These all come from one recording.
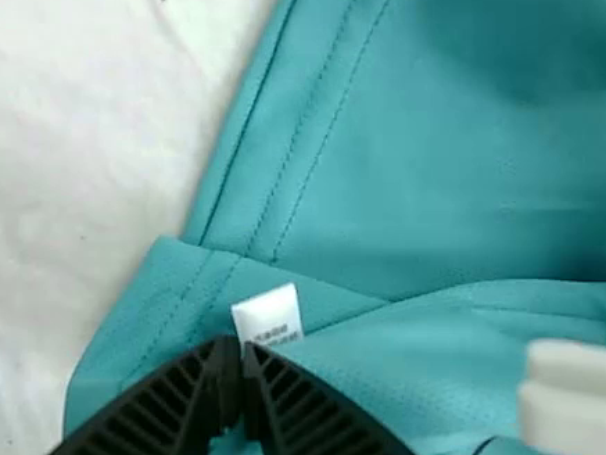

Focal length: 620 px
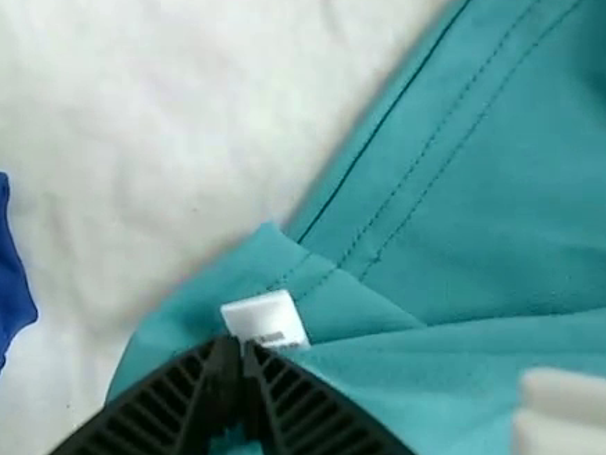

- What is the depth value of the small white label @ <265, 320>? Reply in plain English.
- The small white label @ <265, 320> lies at roughly 6.0 inches from the camera.
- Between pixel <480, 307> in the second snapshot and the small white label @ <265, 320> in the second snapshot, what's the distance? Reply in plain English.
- The real-world distance between pixel <480, 307> in the second snapshot and the small white label @ <265, 320> in the second snapshot is approximately 2.3 inches.
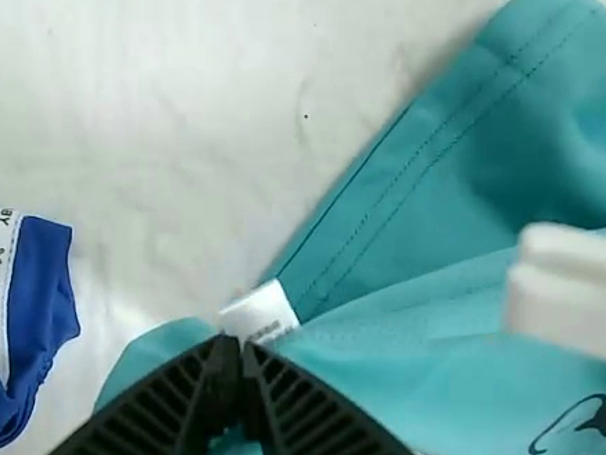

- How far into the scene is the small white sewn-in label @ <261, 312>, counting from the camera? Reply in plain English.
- The image puts the small white sewn-in label @ <261, 312> at a depth of 6.1 inches.
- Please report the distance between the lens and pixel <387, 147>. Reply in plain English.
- The scene depth at pixel <387, 147> is 8.6 inches.
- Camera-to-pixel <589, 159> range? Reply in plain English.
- By my estimate, pixel <589, 159> is 8.4 inches from the camera.
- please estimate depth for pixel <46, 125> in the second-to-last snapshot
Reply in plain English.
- The camera is separated from pixel <46, 125> in the second-to-last snapshot by 6.1 inches.
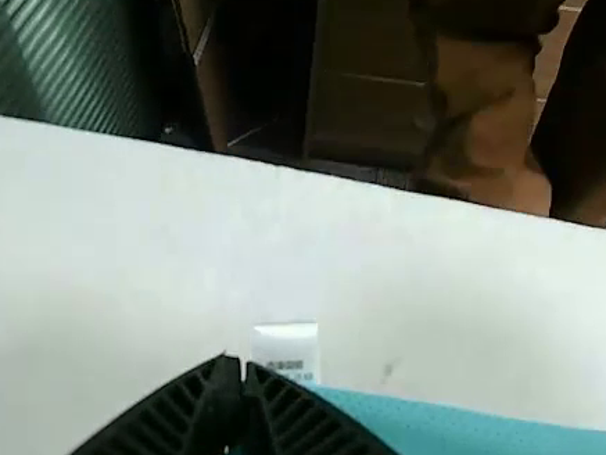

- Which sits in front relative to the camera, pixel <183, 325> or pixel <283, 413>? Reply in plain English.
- Between pixel <183, 325> and pixel <283, 413>, the one closer to the camera is pixel <283, 413>.
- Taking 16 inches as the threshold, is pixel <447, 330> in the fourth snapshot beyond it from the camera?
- No
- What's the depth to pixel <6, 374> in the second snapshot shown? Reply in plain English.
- The depth of pixel <6, 374> in the second snapshot shown is 6.8 inches.
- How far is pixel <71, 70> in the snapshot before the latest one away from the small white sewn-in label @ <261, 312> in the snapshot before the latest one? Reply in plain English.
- The distance separating pixel <71, 70> in the snapshot before the latest one and the small white sewn-in label @ <261, 312> in the snapshot before the latest one is roughly 4.7 inches.
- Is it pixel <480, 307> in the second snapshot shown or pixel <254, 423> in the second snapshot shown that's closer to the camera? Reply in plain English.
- Between pixel <480, 307> in the second snapshot shown and pixel <254, 423> in the second snapshot shown, the one that comes first in depth is pixel <254, 423> in the second snapshot shown.
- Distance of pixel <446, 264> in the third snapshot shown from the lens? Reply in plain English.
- The camera sees pixel <446, 264> in the third snapshot shown at a depth of 8.9 inches.
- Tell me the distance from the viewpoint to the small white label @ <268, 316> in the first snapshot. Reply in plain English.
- From the lens, the small white label @ <268, 316> in the first snapshot is about 6.2 inches away.
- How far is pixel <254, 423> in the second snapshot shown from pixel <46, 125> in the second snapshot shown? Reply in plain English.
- The straight-line distance between pixel <254, 423> in the second snapshot shown and pixel <46, 125> in the second snapshot shown is 3.6 inches.
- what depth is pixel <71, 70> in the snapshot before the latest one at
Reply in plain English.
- From where the picture was taken, pixel <71, 70> in the snapshot before the latest one is about 8.5 inches away.
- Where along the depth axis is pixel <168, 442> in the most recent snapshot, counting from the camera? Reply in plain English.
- Seen from the camera, pixel <168, 442> in the most recent snapshot lies at a depth of 3.9 inches.
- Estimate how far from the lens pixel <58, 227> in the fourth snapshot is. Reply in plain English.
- The distance from the camera to pixel <58, 227> in the fourth snapshot comes out to 13.1 inches.
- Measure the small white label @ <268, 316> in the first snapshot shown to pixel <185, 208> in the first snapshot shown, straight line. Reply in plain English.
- The straight-line distance between the small white label @ <268, 316> in the first snapshot shown and pixel <185, 208> in the first snapshot shown is 1.4 inches.
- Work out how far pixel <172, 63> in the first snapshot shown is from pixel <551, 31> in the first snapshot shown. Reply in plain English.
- Measured point to point, pixel <172, 63> in the first snapshot shown and pixel <551, 31> in the first snapshot shown are 3.4 inches apart.
